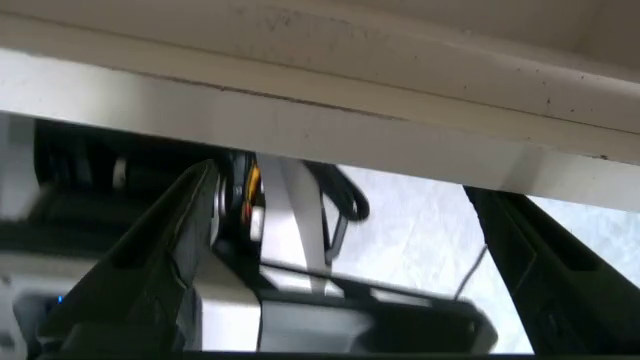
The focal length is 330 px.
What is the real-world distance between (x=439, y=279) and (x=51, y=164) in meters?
0.907

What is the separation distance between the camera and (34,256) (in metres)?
0.266

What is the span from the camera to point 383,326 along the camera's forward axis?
0.283 metres

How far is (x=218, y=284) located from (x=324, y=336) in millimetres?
103

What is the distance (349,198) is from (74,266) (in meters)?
0.348

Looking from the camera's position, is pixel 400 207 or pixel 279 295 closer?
pixel 279 295

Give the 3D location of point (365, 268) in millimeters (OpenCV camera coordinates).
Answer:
(126, 246, 893)

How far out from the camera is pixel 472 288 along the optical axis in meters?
0.927

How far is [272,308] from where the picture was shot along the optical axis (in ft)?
0.897

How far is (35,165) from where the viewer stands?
420 millimetres

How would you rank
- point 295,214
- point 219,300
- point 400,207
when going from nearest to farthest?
point 219,300
point 295,214
point 400,207

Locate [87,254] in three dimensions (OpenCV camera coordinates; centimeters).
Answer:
(-19.9, 6.5, 27.7)

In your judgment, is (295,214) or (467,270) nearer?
(295,214)

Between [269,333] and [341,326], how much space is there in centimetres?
6.3

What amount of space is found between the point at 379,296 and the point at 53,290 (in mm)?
274

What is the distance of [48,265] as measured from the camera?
265 mm

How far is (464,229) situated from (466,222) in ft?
0.074

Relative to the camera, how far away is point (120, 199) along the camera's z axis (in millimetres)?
372

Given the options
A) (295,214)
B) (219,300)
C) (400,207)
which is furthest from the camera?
(400,207)

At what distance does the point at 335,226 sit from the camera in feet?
1.771

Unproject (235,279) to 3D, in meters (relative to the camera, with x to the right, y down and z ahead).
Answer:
(-0.073, 0.087, 0.282)

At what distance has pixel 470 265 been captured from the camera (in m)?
0.880

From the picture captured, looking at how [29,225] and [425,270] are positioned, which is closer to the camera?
[29,225]
